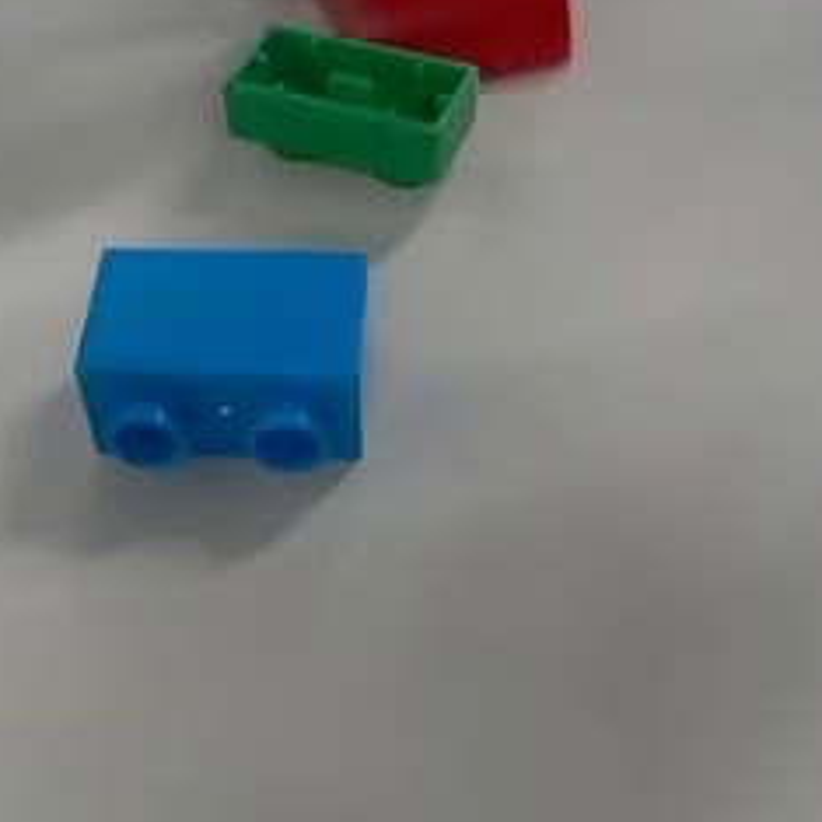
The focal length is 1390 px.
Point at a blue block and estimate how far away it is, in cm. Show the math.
Position in the image: (215, 355)
Endpoints: (78, 356), (361, 363)
Apparent size = √((361 − 78)² + (363 − 356)²) = 283 px
Real size ≈ 3.2 cm
Distance from the camera = focal length × real size / apparent size = 1390 × 3.2 / 283 = 15.7 cm
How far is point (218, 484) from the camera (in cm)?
16.1
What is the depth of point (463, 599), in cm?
14.7
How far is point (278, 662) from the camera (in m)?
0.144
